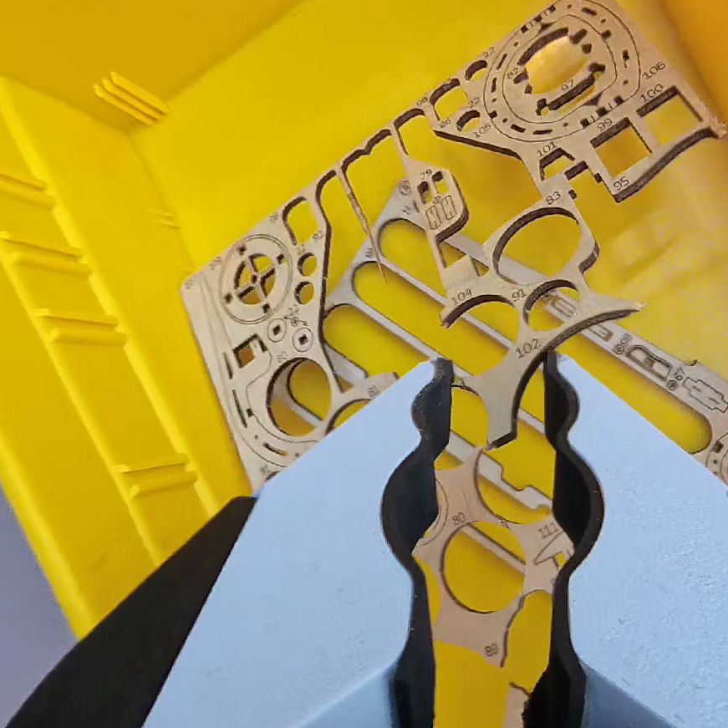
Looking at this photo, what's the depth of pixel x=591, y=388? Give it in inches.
4.5 in
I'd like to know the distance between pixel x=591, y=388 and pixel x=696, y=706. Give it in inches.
2.5 in
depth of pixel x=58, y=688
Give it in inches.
2.9 in
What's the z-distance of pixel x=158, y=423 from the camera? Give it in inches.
8.4 in
